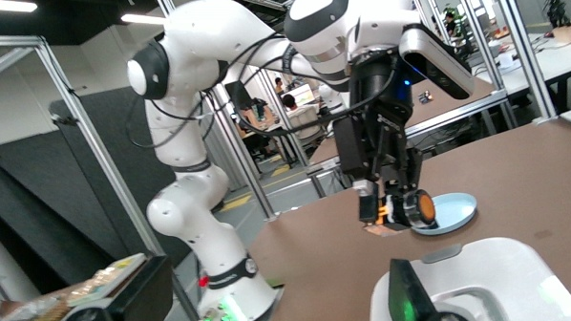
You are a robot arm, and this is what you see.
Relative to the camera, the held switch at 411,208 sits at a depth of 47.3cm.
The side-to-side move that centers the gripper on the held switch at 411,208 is 14.6cm to the right.
